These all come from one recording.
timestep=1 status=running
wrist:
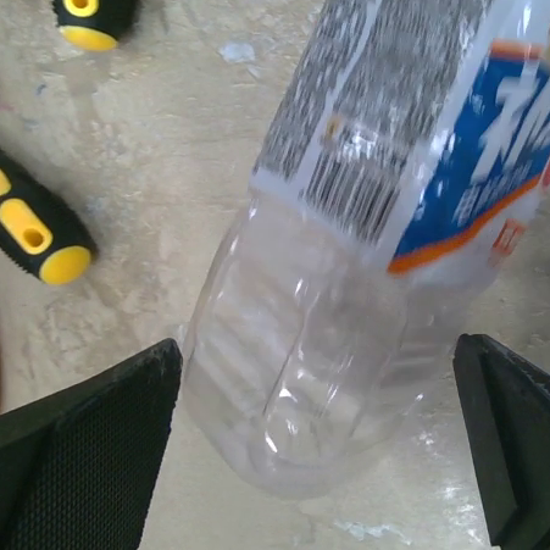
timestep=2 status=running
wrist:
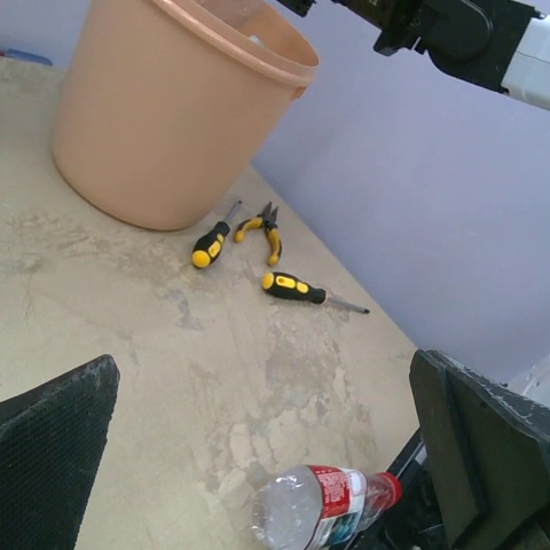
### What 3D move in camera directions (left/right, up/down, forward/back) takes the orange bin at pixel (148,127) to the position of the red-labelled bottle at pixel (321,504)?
right: 0.163 m, down: 0.317 m, back: 0.105 m

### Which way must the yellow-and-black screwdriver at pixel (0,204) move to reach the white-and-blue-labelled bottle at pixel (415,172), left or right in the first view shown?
right

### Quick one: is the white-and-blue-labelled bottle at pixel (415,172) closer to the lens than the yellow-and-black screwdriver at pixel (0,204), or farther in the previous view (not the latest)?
closer

